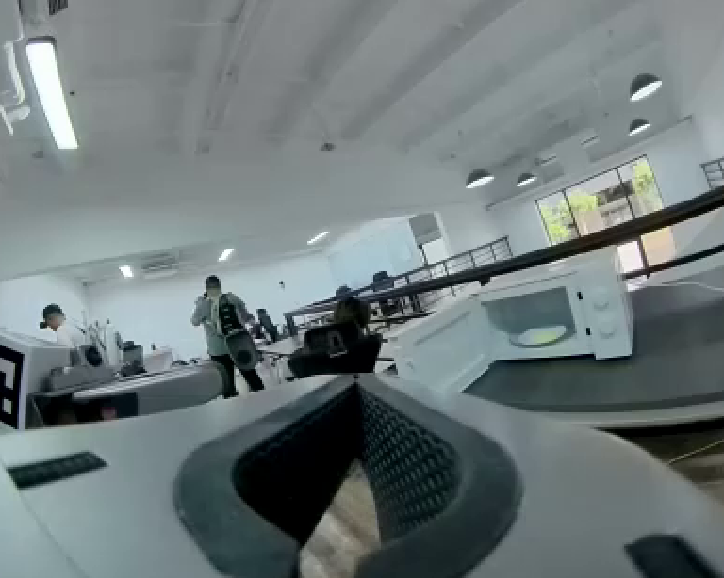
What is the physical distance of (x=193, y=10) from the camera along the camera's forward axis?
4.924 ft

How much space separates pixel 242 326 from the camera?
3293 mm

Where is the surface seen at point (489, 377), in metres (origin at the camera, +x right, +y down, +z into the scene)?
(0.402, 0.291, 0.871)

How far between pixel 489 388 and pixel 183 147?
449.1cm

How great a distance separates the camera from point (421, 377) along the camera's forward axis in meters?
0.763

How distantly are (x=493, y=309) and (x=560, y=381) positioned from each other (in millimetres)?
345

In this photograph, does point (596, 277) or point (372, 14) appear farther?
point (372, 14)

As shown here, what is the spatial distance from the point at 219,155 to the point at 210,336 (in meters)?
2.673

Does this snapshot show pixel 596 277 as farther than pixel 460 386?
No

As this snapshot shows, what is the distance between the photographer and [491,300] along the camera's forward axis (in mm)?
911

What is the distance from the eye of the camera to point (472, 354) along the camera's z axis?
89.6 cm

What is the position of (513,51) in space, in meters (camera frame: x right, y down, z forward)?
(2.431, -3.611, 3.194)

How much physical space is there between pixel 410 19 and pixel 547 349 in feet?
12.209

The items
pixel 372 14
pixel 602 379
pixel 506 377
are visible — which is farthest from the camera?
pixel 372 14

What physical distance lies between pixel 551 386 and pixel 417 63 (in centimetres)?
434.4

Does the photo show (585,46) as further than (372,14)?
Yes

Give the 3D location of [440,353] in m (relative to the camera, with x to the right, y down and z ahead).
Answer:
(0.225, 0.189, 0.818)

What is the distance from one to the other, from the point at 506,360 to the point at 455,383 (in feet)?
0.765

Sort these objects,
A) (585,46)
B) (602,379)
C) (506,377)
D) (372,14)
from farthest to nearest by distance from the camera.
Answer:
(585,46) → (372,14) → (506,377) → (602,379)

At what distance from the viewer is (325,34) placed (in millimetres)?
2373

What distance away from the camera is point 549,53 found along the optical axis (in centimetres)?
319.6

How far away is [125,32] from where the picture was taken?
1.444m

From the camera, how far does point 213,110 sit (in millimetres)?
2730
